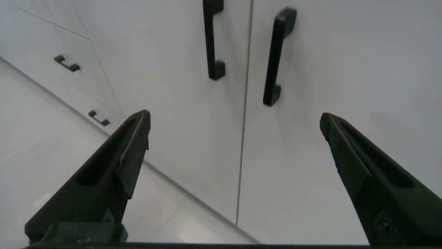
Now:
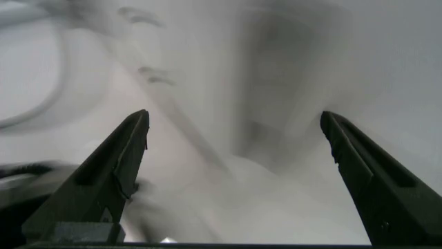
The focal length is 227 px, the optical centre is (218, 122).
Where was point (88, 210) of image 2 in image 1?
on the gripper
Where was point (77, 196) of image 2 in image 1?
on the gripper
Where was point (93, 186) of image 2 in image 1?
on the gripper
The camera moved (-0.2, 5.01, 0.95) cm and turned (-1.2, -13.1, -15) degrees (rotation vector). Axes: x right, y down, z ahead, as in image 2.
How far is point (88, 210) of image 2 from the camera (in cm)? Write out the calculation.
Same point in image 1: it moves with the camera, so can't triangulate
Depth by eye ≈ 6.7 cm
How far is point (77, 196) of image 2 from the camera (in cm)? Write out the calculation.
Same point in image 1: it moves with the camera, so can't triangulate
Depth by eye ≈ 7.0 cm
